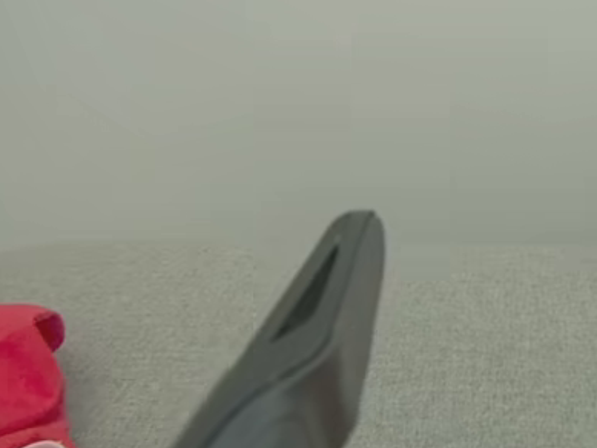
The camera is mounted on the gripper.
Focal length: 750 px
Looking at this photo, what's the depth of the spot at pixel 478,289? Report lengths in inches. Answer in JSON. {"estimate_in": 15.3}
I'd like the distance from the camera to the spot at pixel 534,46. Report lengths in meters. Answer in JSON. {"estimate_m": 0.657}
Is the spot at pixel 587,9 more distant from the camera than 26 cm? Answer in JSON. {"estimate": true}
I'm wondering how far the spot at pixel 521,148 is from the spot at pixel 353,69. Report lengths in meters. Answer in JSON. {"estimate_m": 0.175}
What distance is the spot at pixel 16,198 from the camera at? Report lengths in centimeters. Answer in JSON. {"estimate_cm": 88.6}
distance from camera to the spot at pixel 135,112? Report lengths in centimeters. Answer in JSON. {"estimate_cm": 79.9}
